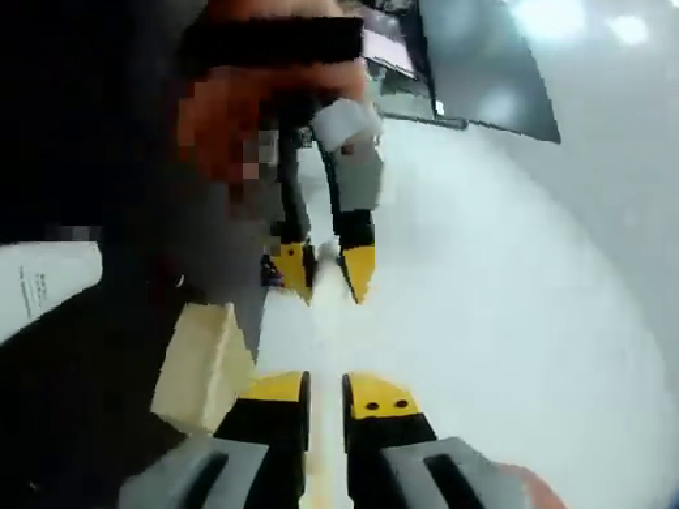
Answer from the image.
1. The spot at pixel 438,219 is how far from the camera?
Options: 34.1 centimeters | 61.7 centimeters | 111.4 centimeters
111.4 centimeters
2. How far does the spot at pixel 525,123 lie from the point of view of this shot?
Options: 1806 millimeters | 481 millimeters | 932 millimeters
481 millimeters
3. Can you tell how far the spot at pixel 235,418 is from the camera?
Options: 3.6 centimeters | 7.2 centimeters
7.2 centimeters
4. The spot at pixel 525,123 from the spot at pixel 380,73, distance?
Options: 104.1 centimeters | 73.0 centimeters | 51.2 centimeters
73.0 centimeters
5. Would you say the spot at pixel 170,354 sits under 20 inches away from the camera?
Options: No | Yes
Yes
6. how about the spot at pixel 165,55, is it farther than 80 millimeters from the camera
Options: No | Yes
Yes
